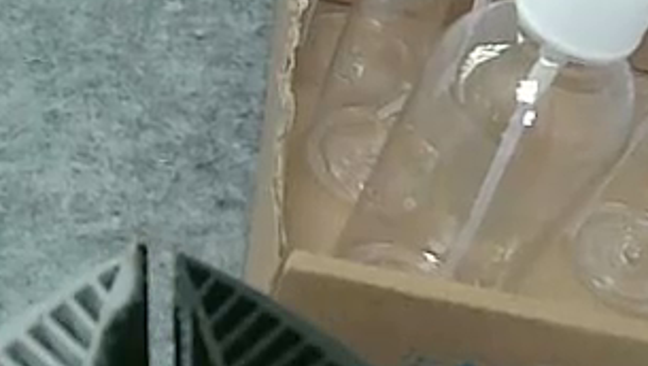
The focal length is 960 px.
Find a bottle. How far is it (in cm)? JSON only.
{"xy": [519, 115], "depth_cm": 18.1}
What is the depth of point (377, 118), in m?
0.27
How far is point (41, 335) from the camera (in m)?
0.11
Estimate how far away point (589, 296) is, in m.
0.24
